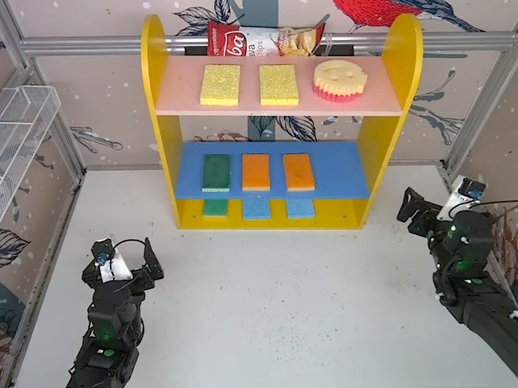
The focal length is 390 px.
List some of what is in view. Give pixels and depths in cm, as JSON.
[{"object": "pale yellow sponge", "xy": [256, 166], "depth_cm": 101.5}, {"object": "orange sponge", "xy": [299, 174], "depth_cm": 99.8}, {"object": "dark green sponge", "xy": [216, 168], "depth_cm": 100.5}, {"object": "yellow shelf with coloured boards", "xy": [249, 159], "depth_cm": 102.5}]
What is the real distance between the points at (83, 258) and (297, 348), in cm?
59.5
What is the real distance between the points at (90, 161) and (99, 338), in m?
0.761
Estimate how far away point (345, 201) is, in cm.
111.7
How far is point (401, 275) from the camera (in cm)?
100.0
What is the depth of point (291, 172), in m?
0.995
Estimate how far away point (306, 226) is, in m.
1.085
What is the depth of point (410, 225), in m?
0.769
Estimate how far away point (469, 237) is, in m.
0.614
